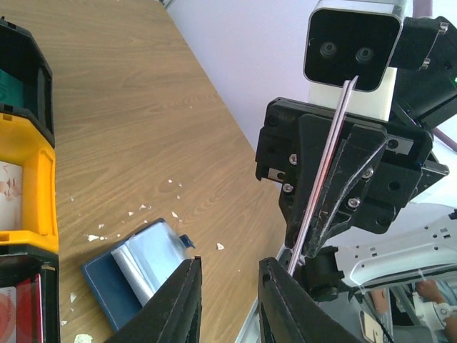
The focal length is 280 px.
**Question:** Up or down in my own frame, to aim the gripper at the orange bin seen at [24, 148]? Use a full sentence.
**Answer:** To aim directly at the orange bin seen at [24, 148], the end effector must shift, in its own frame, down.

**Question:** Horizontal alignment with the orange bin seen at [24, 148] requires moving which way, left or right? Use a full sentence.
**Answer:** To reach the orange bin seen at [24, 148], the hand has to go left.

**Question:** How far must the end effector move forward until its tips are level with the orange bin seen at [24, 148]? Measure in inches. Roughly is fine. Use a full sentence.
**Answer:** For the fingertips to be even with the orange bin seen at [24, 148], the arm must advance 8 inches.

